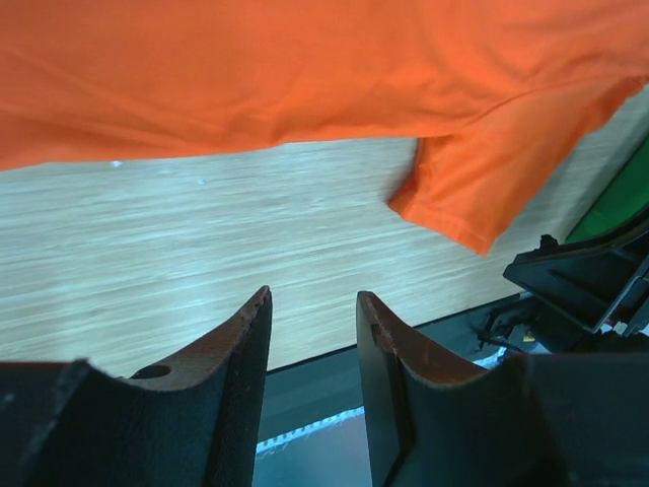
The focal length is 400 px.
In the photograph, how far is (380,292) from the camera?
0.36 meters

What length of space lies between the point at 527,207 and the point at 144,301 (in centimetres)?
35.0

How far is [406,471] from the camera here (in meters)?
0.07

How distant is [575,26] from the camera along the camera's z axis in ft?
0.89

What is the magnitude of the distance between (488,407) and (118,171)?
21.6 centimetres

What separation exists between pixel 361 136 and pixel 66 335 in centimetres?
22.5

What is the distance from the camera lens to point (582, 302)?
311 mm

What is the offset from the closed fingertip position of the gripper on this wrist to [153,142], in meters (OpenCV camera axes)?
(-0.085, -0.071, 0.053)

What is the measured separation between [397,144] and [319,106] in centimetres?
7.0

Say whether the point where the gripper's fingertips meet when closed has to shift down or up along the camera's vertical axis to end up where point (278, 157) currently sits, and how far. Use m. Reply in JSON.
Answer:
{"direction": "up", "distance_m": 0.072}

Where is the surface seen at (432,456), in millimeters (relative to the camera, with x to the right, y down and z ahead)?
(16, 32, 60)

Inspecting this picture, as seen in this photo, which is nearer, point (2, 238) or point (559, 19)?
point (2, 238)

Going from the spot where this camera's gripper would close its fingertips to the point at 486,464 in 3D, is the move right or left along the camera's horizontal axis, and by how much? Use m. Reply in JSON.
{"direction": "right", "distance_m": 0.021}

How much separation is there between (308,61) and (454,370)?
0.625 feet

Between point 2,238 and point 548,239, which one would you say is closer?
point 2,238

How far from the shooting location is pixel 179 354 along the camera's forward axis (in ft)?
0.28

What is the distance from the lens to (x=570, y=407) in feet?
0.10

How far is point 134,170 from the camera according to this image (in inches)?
8.34

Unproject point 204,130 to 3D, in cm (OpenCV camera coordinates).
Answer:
(-6.5, -6.2, 21.2)

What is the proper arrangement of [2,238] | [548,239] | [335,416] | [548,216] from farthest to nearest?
[335,416]
[548,216]
[548,239]
[2,238]

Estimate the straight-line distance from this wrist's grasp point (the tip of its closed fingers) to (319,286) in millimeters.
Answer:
177

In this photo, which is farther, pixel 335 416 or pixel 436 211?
pixel 335 416

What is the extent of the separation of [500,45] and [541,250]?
7.17 inches

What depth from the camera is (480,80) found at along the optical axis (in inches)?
10.36

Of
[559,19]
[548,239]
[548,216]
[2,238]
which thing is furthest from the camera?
[548,216]

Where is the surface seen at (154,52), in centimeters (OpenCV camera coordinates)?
(-7.9, -9.0, 18.3)

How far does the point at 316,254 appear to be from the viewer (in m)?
0.30
